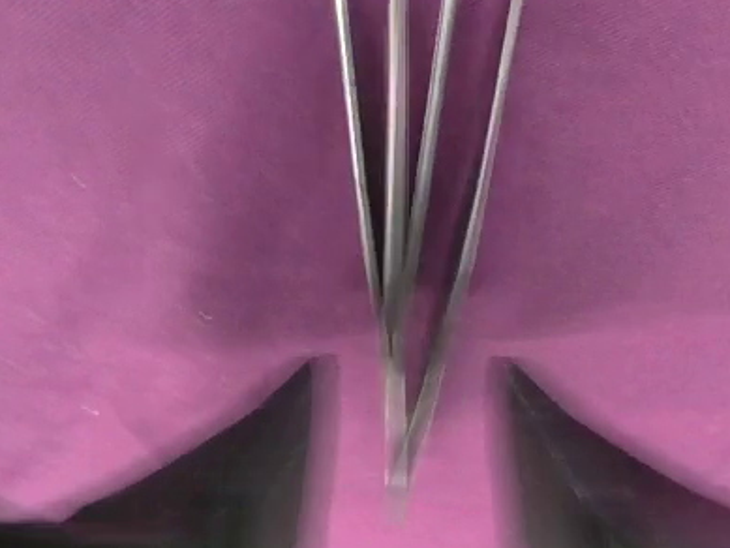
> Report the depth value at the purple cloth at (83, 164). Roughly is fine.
13 centimetres
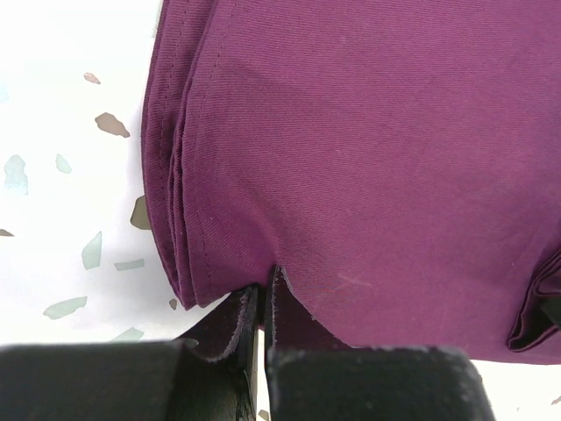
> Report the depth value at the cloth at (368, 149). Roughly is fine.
15 centimetres
